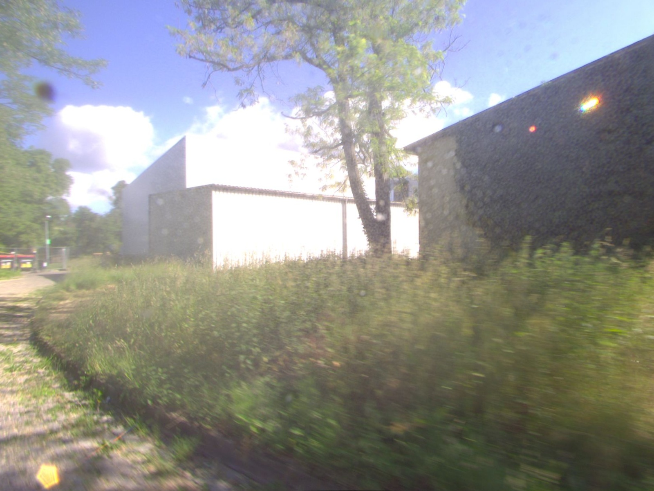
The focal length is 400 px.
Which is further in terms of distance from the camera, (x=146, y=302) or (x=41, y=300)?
(x=41, y=300)

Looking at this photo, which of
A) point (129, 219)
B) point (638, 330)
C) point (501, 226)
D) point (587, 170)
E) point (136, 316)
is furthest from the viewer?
point (129, 219)

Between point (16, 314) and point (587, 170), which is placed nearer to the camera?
point (587, 170)

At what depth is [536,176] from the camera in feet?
30.2

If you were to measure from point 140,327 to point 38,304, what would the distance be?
9.84 m

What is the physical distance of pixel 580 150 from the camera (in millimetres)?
8451

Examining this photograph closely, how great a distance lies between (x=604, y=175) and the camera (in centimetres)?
830

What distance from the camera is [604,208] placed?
26.6 feet

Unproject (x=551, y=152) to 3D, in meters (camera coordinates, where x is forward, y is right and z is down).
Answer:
(8.92, 5.13, -2.04)

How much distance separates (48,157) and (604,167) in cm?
8526

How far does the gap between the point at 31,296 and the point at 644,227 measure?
1883 centimetres

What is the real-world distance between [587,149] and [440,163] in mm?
4207

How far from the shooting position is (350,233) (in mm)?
23526

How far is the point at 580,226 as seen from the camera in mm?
8544

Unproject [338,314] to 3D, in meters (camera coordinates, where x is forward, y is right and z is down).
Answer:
(4.49, 0.14, 0.75)

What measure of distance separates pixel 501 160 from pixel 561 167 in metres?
1.58

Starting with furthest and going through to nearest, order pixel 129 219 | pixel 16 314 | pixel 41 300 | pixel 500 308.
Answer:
pixel 129 219
pixel 41 300
pixel 16 314
pixel 500 308

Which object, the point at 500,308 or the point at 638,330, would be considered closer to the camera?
the point at 500,308

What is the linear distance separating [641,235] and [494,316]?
6.09 meters

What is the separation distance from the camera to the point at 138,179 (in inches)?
2886

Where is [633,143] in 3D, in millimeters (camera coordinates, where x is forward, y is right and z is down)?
(7752, 6146, -1961)

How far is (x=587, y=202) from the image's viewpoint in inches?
332

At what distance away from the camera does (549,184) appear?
9317mm
